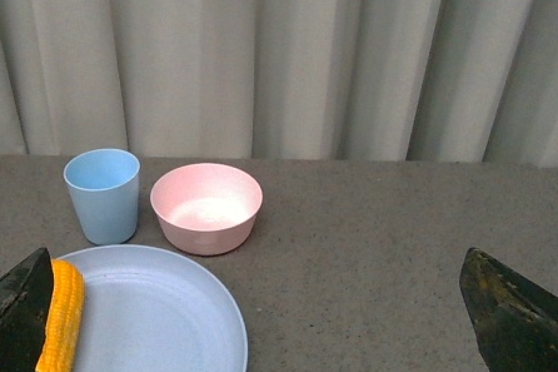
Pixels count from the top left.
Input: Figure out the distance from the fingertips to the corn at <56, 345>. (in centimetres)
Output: 33.1 cm
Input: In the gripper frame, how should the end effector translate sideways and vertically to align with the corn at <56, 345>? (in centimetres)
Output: left: 12.3 cm and down: 25.1 cm
